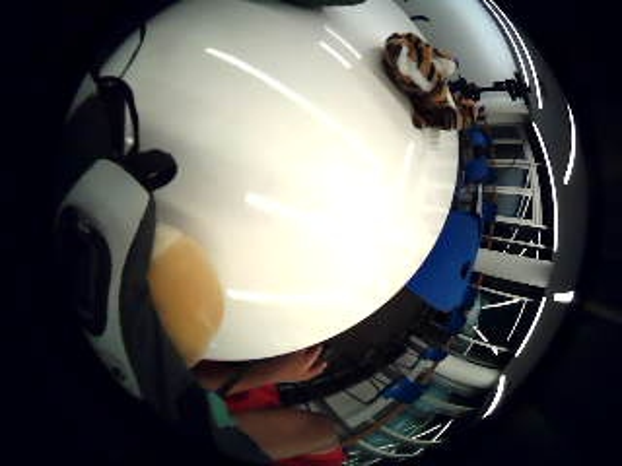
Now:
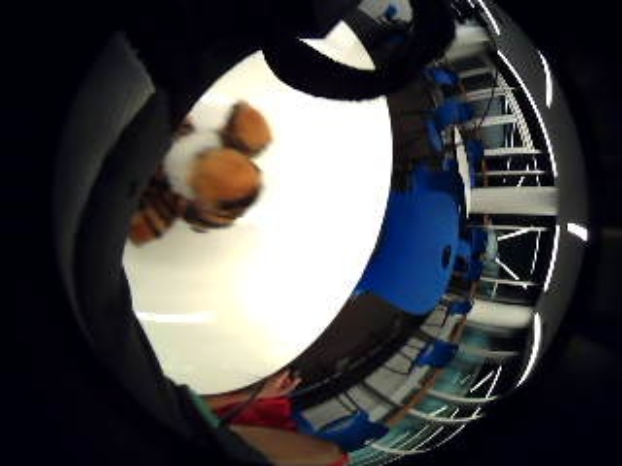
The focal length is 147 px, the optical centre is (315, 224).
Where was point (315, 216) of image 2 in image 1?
[443, 169]
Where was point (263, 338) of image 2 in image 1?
[413, 232]
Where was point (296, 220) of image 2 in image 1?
[439, 163]
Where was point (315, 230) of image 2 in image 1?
[442, 176]
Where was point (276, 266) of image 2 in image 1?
[433, 179]
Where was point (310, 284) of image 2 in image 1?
[435, 207]
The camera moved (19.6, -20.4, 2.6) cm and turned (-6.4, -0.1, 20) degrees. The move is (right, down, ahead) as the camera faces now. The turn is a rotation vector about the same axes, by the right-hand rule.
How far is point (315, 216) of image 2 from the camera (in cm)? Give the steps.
In image 1: (443, 169)
Lens distortion: too large to triangulate
Estimated depth ≈ 17.5 cm
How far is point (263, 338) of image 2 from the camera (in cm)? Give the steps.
In image 1: (413, 232)
Lens distortion: too large to triangulate
Estimated depth ≈ 15.1 cm
